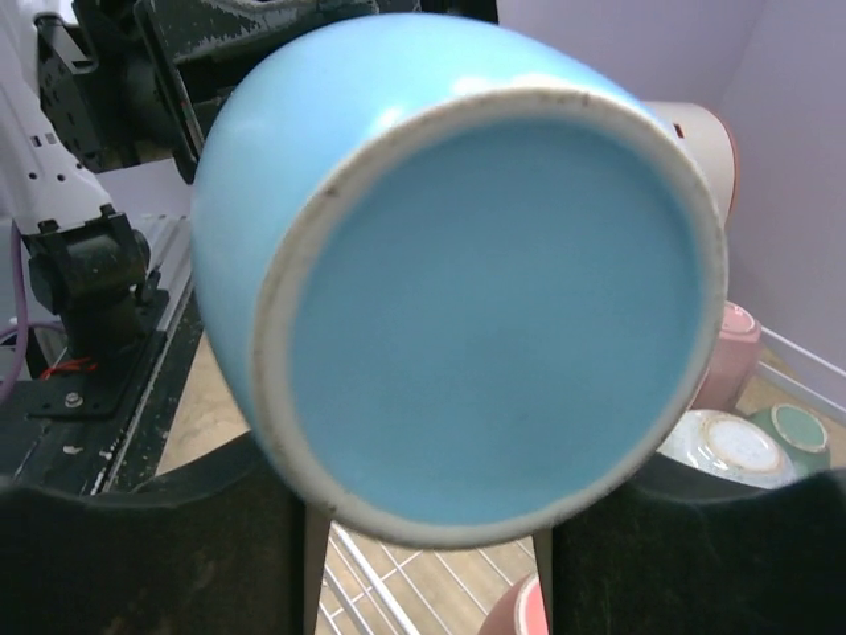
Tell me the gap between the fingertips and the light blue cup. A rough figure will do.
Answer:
approx 10 cm
